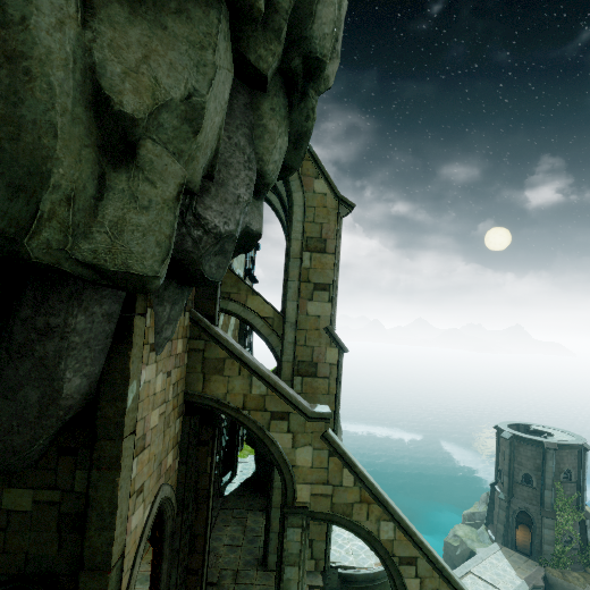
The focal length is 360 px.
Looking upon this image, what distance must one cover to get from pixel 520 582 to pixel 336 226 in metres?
30.7

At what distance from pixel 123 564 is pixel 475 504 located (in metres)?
44.6

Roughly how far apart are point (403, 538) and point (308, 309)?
8773mm

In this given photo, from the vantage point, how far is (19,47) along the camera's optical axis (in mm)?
4846

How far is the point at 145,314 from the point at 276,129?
5.37m

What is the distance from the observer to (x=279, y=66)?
8.91m

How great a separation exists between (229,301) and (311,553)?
11.1 meters

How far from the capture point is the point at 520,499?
30.9 meters

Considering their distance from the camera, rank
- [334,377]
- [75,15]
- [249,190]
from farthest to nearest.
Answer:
[334,377], [249,190], [75,15]

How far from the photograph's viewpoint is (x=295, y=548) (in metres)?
10.7

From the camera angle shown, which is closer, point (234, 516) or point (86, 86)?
point (86, 86)

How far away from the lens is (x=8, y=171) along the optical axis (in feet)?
17.2

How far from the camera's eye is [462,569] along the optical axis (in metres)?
27.5

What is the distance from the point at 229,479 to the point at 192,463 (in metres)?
13.5

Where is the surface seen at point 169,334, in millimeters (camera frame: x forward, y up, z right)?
(8574, -925, -2945)

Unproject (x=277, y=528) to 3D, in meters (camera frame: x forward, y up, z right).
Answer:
(14.79, -9.67, -0.73)

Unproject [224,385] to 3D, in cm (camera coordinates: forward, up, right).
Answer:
(1109, -277, -217)

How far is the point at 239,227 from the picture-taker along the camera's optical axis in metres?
8.73

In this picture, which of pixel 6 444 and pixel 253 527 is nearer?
pixel 6 444

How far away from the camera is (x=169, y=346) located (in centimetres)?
932

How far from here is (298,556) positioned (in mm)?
10708

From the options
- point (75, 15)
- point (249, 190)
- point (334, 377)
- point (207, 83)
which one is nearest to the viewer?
point (75, 15)

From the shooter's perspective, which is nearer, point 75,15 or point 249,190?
point 75,15
